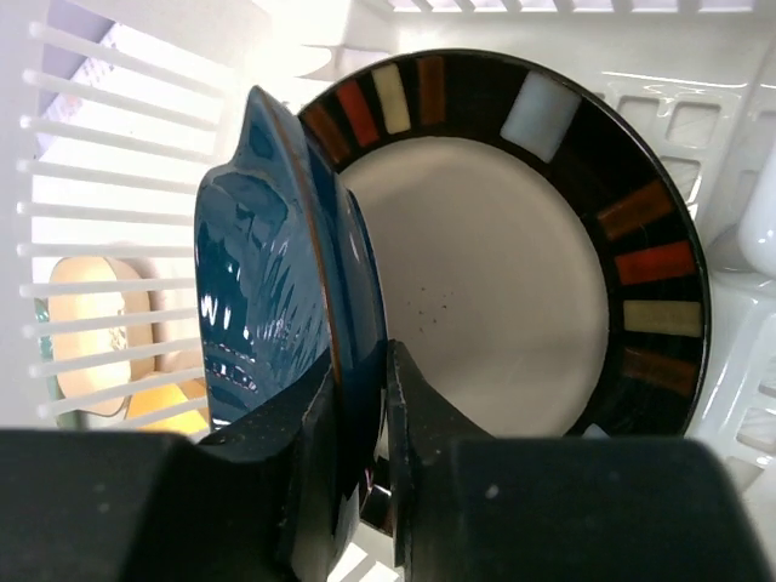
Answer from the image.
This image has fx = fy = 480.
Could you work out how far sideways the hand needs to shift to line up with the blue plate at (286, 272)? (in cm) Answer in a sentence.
The side offset from the fingertips to the blue plate at (286, 272) works out to 3.2 cm to the left.
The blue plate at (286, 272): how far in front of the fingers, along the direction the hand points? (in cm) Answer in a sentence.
The approach depth from the fingertips to the blue plate at (286, 272) is about 3.8 cm.
